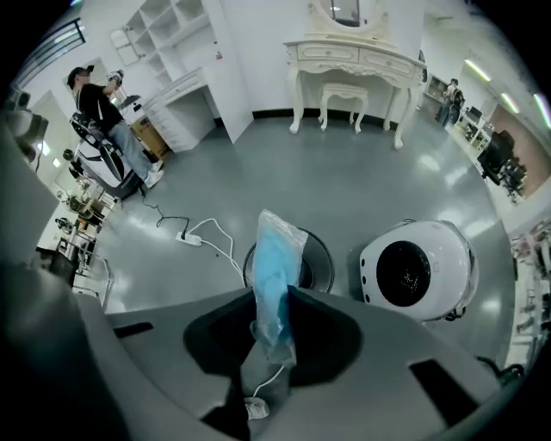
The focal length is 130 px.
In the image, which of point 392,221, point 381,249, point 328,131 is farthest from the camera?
point 328,131

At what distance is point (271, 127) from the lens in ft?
3.88

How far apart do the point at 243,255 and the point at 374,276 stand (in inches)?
22.28

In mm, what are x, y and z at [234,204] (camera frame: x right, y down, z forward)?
(-247, -121, 791)

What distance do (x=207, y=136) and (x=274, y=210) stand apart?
1.50 metres

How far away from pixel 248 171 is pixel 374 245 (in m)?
0.88

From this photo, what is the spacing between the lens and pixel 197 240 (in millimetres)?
696

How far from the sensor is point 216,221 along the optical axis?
2.486 feet

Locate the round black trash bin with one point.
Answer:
[321, 262]

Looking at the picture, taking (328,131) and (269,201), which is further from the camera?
(328,131)

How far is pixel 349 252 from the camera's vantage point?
55.8 centimetres

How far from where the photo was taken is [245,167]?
0.93m

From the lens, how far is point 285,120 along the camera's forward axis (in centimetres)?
121.9

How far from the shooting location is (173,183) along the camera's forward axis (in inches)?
41.66

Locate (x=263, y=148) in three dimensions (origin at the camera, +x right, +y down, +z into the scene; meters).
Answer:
(-0.094, -0.640, 1.014)

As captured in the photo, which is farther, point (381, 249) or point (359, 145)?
point (359, 145)

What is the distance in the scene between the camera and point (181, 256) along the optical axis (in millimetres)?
697

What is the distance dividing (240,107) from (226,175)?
33.52 inches
